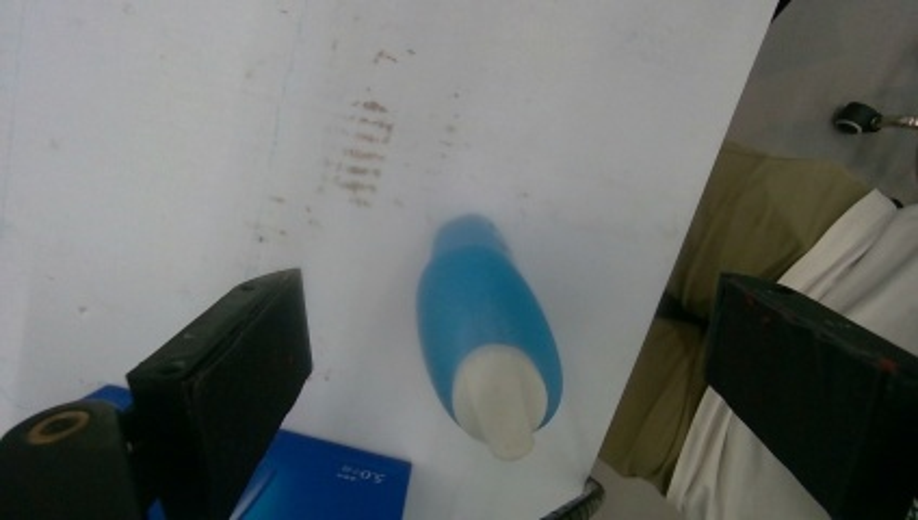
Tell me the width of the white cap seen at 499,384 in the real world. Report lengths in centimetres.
3.2 centimetres
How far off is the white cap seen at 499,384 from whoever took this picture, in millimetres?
154 millimetres
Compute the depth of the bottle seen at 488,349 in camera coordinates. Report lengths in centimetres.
16.6 centimetres
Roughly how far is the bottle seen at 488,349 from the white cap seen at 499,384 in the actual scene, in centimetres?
1.6 centimetres
